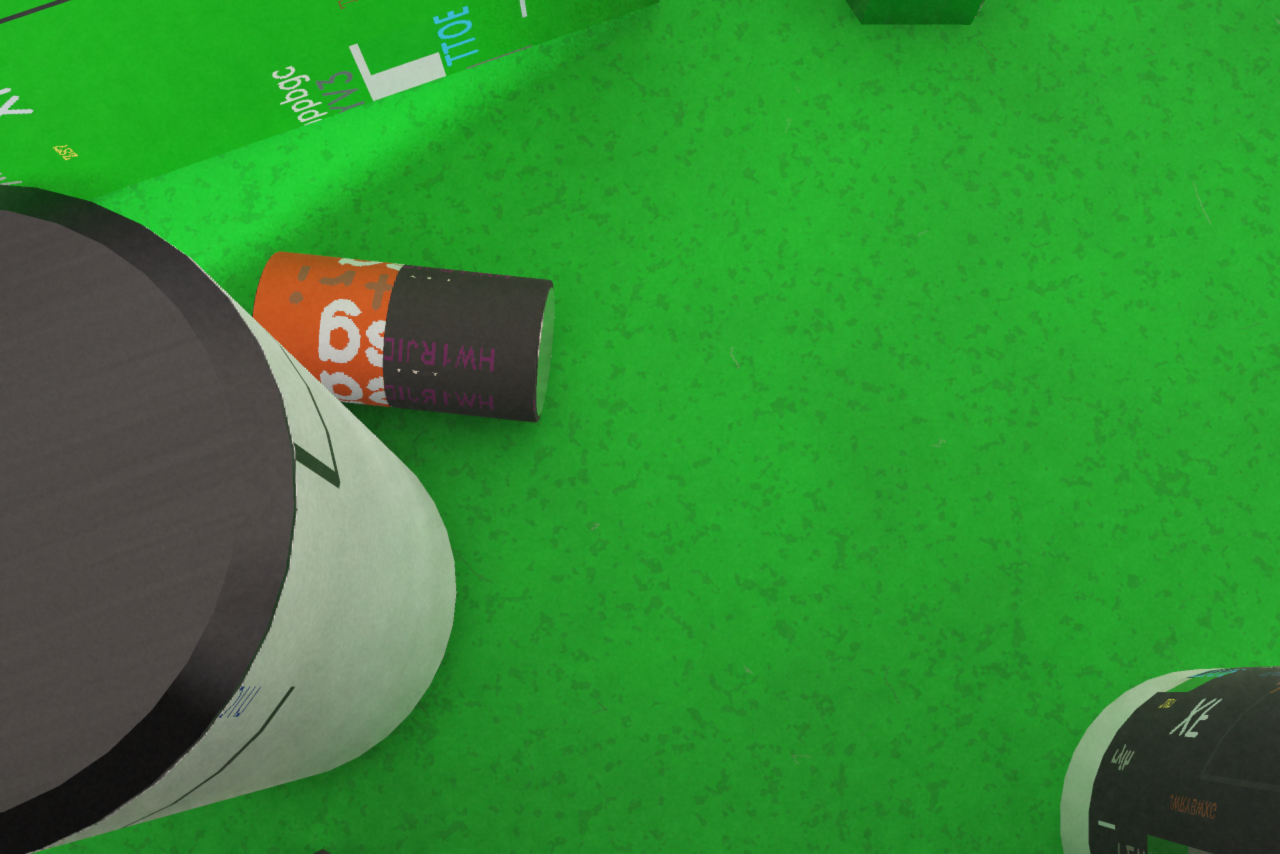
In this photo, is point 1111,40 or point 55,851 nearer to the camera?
point 55,851

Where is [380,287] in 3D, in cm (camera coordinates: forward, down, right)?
(22.4, -2.4, -4.5)

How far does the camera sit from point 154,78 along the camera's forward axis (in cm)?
22.2

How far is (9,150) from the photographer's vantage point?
0.744ft

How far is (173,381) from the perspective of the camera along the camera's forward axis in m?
0.121

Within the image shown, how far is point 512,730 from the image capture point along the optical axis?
234mm

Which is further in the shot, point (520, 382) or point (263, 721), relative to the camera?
point (520, 382)

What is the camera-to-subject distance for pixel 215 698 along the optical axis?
0.390ft

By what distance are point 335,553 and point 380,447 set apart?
0.056 metres

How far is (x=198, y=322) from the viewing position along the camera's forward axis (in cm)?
12.3

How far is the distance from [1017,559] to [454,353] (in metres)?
0.110

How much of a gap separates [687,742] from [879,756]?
0.114ft

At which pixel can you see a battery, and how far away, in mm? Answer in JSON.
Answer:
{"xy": [413, 333], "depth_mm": 222}

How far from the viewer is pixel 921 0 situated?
0.252 metres

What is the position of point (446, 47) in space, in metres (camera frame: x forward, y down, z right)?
(0.248, -0.073, -0.037)

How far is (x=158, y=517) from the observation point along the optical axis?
11.9 centimetres

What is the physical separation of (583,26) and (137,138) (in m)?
0.088

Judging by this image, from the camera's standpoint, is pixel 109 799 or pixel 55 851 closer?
pixel 109 799
